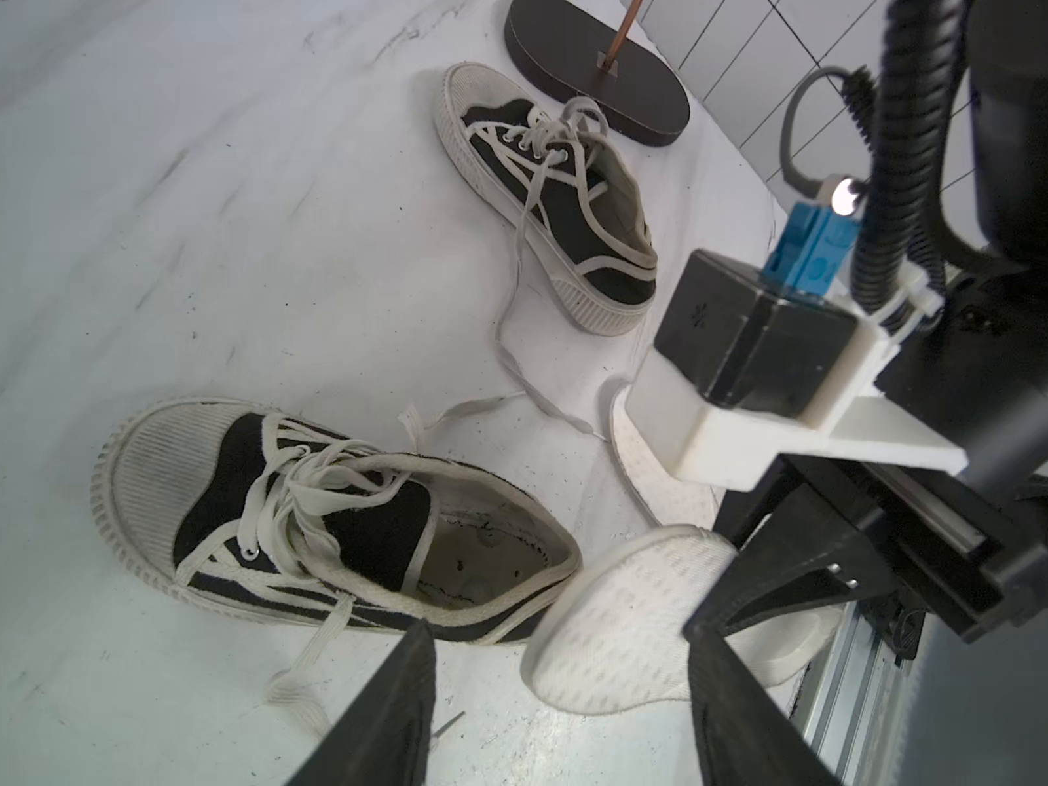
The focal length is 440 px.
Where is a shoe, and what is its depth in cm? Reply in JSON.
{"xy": [546, 170], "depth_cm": 30.3}
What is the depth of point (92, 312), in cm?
23.5
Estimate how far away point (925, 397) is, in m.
0.141
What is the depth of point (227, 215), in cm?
27.9
